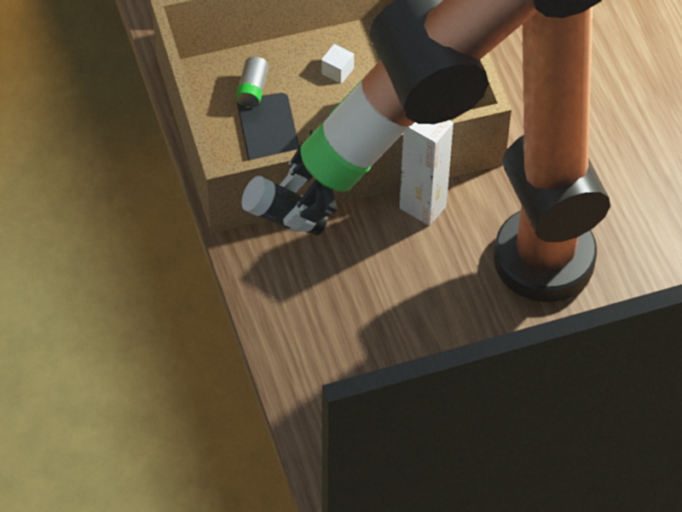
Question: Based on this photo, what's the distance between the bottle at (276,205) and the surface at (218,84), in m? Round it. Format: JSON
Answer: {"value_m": 0.5}

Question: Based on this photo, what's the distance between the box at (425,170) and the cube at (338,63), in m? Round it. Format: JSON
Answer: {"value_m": 0.3}

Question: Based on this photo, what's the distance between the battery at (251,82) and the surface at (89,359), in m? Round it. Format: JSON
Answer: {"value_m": 0.9}

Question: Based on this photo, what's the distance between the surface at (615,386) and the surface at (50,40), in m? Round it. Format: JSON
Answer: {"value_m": 2.0}

